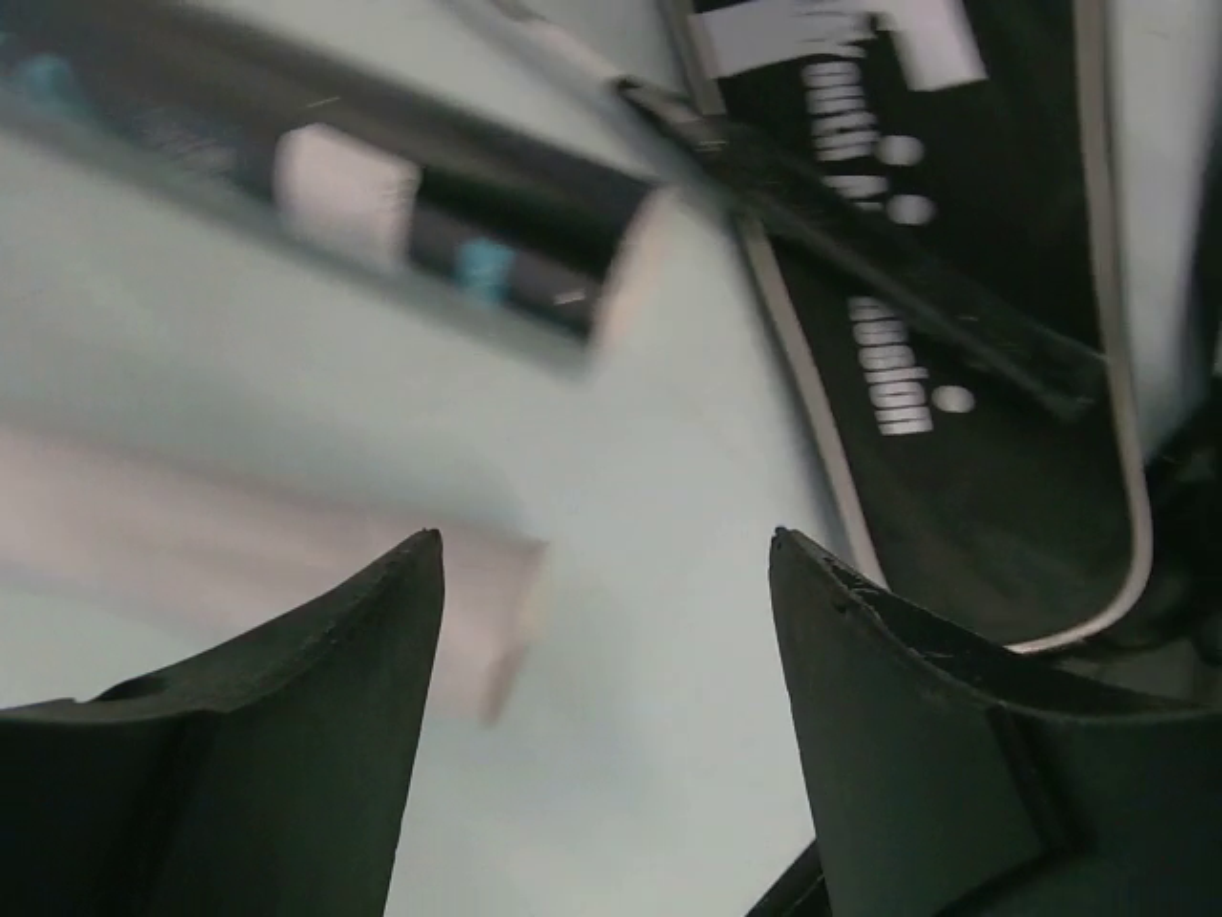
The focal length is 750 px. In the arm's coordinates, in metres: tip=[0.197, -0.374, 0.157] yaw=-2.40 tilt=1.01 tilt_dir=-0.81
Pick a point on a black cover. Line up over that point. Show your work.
Black cover: at (999, 514)
Going straight down, the gripper lands at: (622, 558)
Gap right in the picture ≈ 0.141 m
Gap up in the picture ≈ 0.015 m
Picture right, in the arm's axes = (cos(yaw), sin(yaw)) = (cos(-2.40), sin(-2.40)) = (-0.737, -0.675)
Picture up, in the arm's axes = (-sin(yaw), cos(yaw)) = (0.675, -0.737)
Move = gap right * picture right + gap up * picture up = 0.141 * (-0.737, -0.675) + 0.015 * (0.675, -0.737) = (-0.094, -0.106) m
New position = tip + move = (0.197, -0.374) + (-0.094, -0.106) = (0.103, -0.480) m
Distance to move = sqrt((-0.094)^2 + (-0.106)^2) = 0.142 m
Lined up already (within 0.02 m)? 0.142 >= 0.02, so no
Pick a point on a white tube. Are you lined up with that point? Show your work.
White tube: at (218, 553)
Going straight down, the gripper lands at: (622, 558)
Gap right in the picture ≈ -0.130 m
Gap up in the picture ≈ 0.001 m
Picture right, in the arm's axes = (cos(yaw), sin(yaw)) = (cos(-2.40), sin(-2.40)) = (-0.737, -0.675)
Picture up, in the arm's axes = (-sin(yaw), cos(yaw)) = (0.675, -0.737)
Move = gap right * picture right + gap up * picture up = -0.130 * (-0.737, -0.675) + 0.001 * (0.675, -0.737) = (0.096, 0.087) m
New position = tip + move = (0.197, -0.374) + (0.096, 0.087) = (0.293, -0.287) m
Distance to move = sqrt(0.096^2 + 0.087^2) = 0.130 m
Lined up (within 0.02 m)? 0.130 >= 0.02, so no
